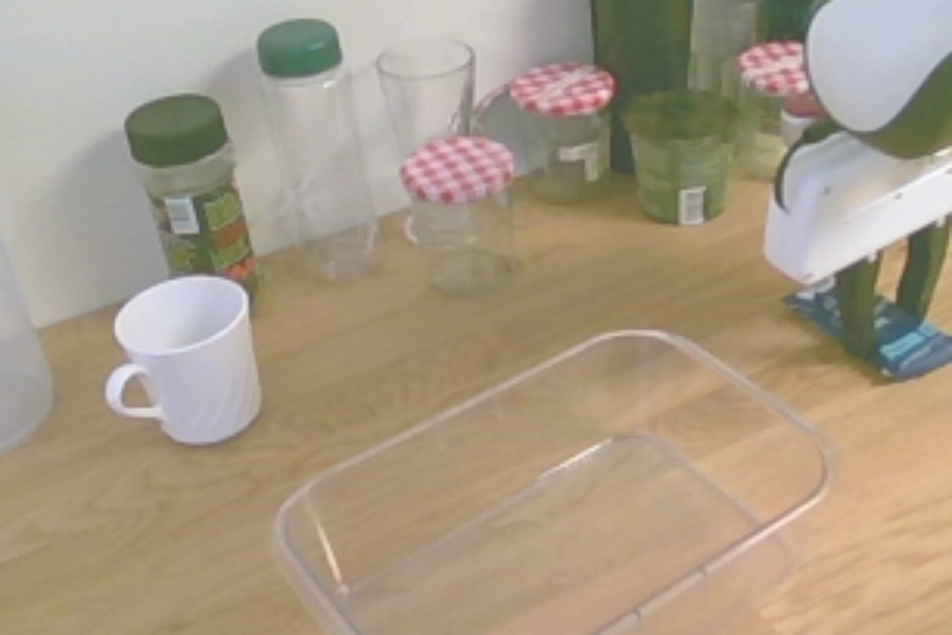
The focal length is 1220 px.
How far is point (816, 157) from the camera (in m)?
0.691
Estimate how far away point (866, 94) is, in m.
0.549
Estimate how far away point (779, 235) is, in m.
0.713
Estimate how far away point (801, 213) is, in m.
0.693
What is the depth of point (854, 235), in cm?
72.1
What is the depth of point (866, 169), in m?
0.698
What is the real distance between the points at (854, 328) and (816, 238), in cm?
11.0
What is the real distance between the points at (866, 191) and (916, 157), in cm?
14.9
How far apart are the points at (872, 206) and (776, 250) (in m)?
0.062
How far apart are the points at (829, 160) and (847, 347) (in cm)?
16.4
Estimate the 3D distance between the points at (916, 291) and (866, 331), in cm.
5.8
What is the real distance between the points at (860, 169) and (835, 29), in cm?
15.5
